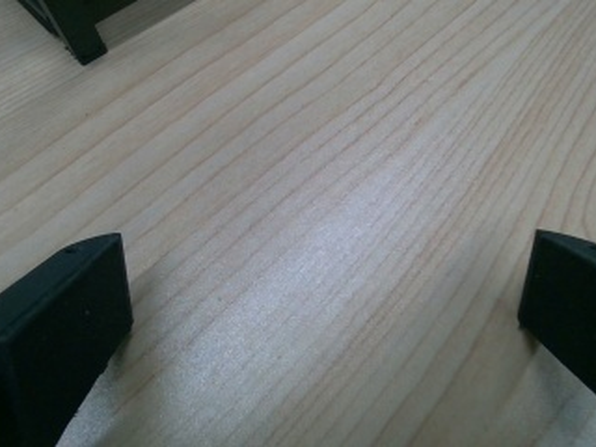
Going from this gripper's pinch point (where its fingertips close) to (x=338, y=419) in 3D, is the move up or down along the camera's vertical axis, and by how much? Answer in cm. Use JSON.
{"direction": "down", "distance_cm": 2.4}

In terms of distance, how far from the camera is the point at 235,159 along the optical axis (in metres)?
0.088

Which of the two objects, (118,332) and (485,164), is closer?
(118,332)

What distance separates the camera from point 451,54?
0.342 feet

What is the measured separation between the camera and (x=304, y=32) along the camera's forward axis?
10.7cm

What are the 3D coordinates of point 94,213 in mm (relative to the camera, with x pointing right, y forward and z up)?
(-42, 81, 2)

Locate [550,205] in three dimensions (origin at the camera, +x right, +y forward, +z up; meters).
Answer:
(0.051, 0.084, 0.004)

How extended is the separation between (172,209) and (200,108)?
2.7cm

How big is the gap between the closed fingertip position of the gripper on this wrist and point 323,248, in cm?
3.5

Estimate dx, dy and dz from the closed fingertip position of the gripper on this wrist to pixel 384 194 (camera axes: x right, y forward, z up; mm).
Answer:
(13, -29, 14)

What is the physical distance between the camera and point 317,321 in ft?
0.237

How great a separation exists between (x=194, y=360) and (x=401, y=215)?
0.048 metres

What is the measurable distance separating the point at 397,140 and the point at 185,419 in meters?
0.070

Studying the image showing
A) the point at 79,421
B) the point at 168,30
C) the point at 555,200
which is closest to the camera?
the point at 79,421

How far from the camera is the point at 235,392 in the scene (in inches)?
2.61

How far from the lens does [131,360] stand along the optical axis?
68 mm

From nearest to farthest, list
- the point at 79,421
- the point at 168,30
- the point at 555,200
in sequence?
the point at 79,421 → the point at 555,200 → the point at 168,30

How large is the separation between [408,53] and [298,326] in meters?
0.075

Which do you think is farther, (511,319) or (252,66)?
(252,66)

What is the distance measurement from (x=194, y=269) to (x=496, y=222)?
60 mm

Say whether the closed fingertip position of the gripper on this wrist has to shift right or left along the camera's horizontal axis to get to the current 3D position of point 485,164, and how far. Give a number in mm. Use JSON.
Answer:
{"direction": "right", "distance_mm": 35}

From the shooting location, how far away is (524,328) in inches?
2.85

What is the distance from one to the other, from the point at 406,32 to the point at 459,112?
1.15 inches

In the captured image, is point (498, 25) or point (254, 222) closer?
point (254, 222)

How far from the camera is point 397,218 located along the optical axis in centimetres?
8.2

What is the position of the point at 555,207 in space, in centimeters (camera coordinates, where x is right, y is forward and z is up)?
(5.2, 8.4, 0.3)

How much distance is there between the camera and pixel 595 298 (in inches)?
2.10
